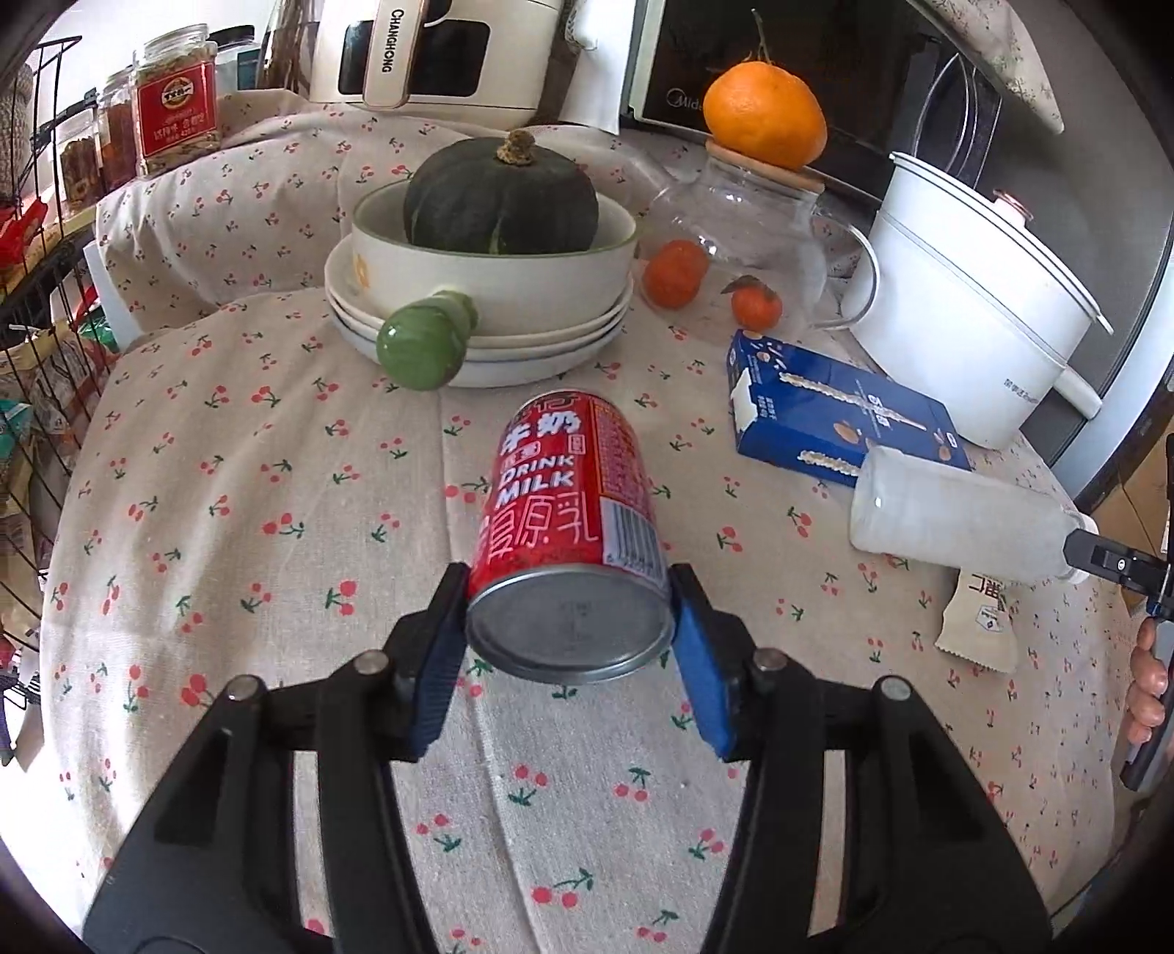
Compared with the left side of the image, does the right side show more or less of the blue snack box at pixel 808,412?
more

Would tapping the blue snack box at pixel 808,412 from the left move it closer to the middle of the image?
no

